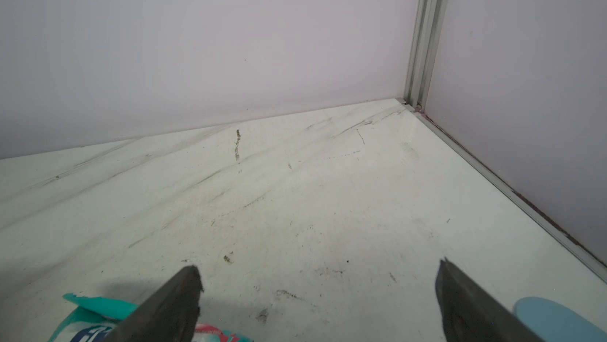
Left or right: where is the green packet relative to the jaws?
left
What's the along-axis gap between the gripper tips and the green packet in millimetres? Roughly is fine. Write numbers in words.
thirty millimetres
